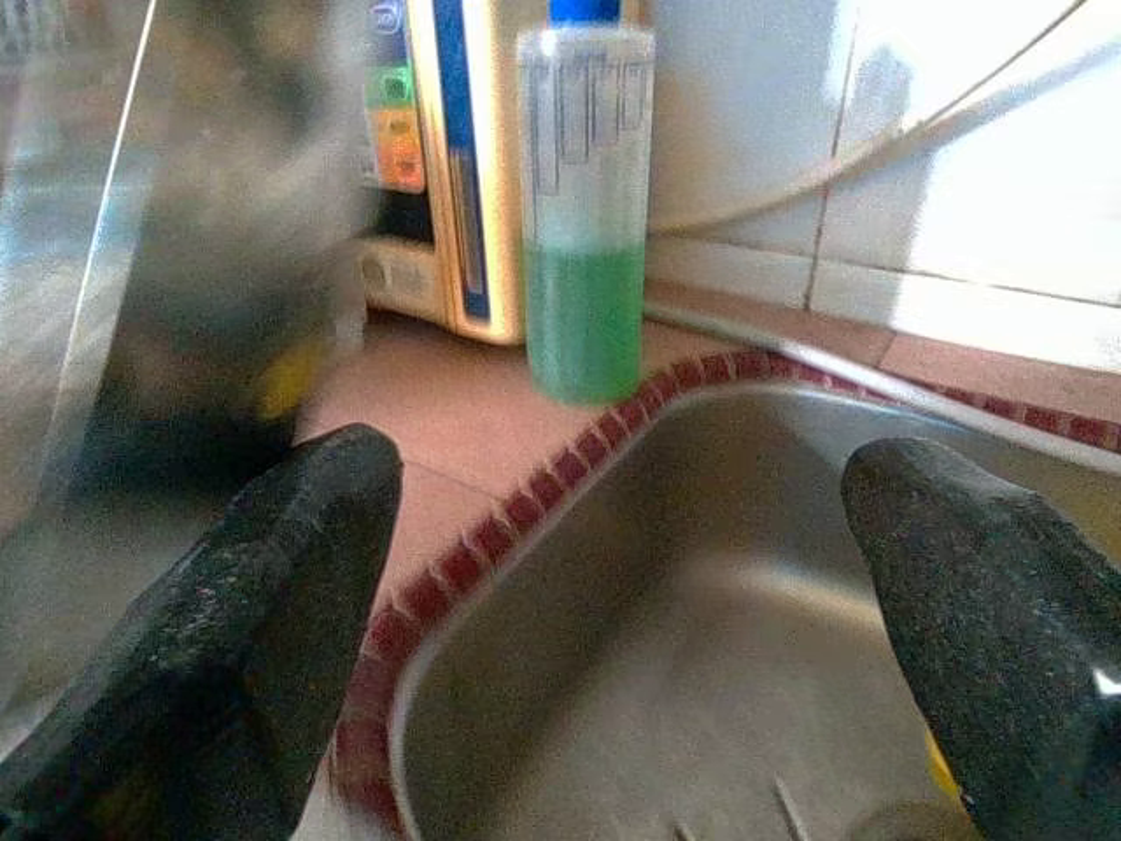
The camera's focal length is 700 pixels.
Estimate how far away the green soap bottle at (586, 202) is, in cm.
31.9
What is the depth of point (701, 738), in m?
0.370
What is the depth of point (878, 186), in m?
0.409
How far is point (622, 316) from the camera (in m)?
0.343
